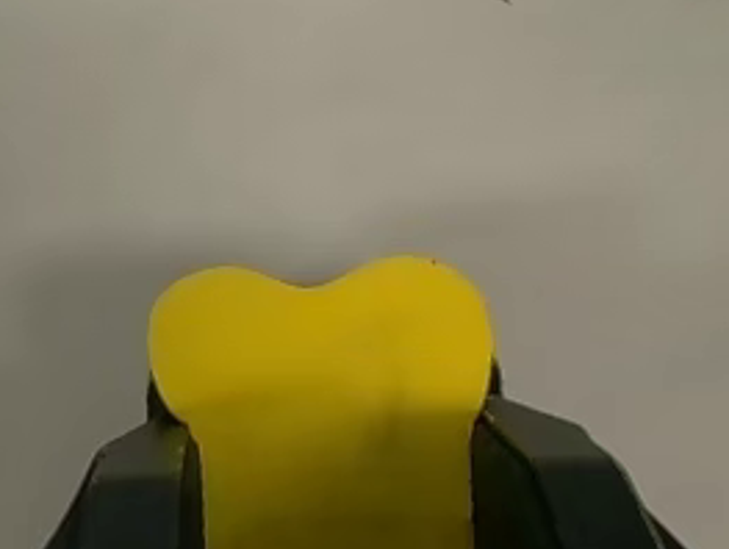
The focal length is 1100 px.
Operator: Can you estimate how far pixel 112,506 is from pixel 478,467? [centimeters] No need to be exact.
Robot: About 3 centimeters
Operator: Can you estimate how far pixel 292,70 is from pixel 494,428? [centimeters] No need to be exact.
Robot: About 5 centimeters
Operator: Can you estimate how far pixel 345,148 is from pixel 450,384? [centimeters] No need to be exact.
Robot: About 4 centimeters
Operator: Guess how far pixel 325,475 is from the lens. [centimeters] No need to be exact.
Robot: About 9 centimeters
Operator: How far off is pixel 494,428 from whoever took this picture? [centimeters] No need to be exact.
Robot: About 9 centimeters
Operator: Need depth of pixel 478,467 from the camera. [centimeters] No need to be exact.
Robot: About 9 centimeters
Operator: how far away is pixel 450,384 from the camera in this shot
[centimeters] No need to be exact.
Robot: About 9 centimeters
